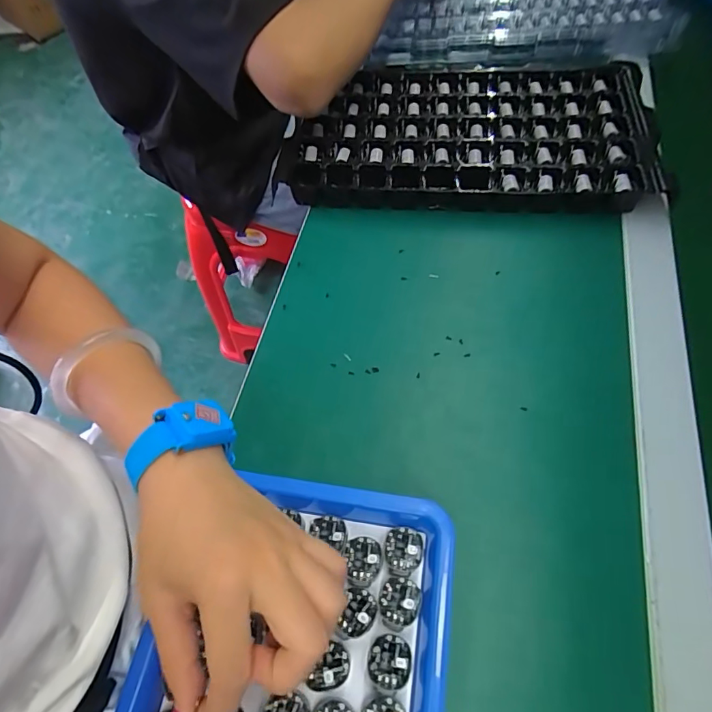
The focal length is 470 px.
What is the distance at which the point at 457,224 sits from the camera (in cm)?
44.4

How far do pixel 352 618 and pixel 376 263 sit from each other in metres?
0.287

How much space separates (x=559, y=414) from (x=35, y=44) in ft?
7.822

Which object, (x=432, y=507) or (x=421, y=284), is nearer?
(x=432, y=507)

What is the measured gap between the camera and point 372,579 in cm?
29.1

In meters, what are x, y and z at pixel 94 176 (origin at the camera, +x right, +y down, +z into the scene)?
(-0.842, -0.578, 1.503)

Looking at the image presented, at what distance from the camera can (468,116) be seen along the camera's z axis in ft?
1.601

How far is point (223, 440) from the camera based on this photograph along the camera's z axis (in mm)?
266

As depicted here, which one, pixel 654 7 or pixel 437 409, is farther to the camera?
pixel 654 7

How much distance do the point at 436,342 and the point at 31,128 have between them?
1.952m

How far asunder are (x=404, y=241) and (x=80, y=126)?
166.7 cm

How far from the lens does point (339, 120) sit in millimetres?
499

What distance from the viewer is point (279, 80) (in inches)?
16.59

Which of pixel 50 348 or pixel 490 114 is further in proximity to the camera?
pixel 490 114

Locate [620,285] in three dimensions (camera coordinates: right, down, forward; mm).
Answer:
(224, -60, 395)

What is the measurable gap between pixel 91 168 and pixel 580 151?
61.49 inches

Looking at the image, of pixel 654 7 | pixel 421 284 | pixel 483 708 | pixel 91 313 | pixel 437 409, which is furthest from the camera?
pixel 654 7

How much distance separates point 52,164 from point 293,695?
6.013 feet

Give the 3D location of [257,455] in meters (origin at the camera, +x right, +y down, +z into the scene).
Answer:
(-0.073, 0.074, 0.345)

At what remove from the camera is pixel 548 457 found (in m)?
0.331

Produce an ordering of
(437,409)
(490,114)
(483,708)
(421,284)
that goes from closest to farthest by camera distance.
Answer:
(483,708) < (437,409) < (421,284) < (490,114)

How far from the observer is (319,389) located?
0.373m

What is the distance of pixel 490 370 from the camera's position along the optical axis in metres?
0.370
